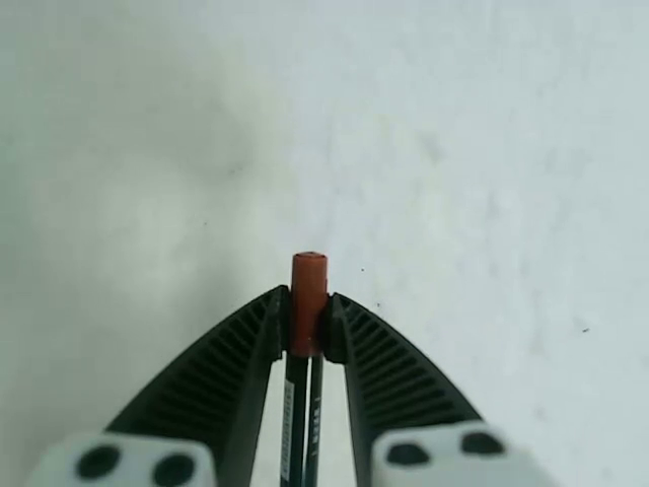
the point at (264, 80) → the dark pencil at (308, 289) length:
0.076 meters
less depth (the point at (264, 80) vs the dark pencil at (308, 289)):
the dark pencil at (308, 289)
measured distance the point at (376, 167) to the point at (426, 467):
0.113 meters
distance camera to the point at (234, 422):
0.085 meters
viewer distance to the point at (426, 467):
0.073 meters
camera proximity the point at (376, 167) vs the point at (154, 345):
the point at (376, 167)
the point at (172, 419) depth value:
0.085 meters
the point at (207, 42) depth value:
0.154 meters
